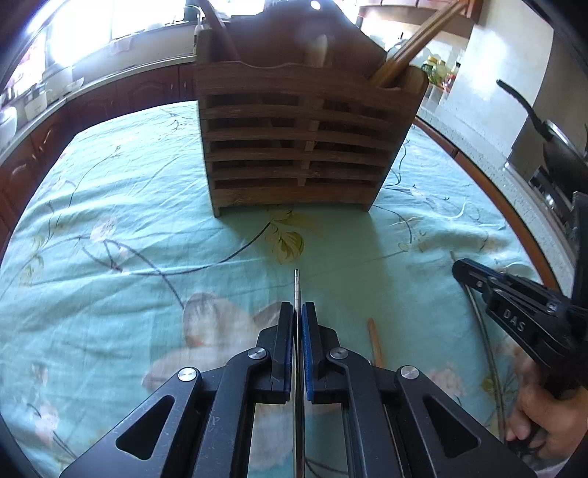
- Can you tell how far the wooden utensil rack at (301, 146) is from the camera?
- 16.1 cm
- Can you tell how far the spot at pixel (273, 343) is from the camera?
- 8.8 cm
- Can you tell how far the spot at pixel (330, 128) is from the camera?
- 15.5 cm
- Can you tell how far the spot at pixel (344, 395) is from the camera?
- 6.4 cm
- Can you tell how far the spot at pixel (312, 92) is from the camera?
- 12.4 cm
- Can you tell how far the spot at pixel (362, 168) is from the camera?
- 18.7 cm
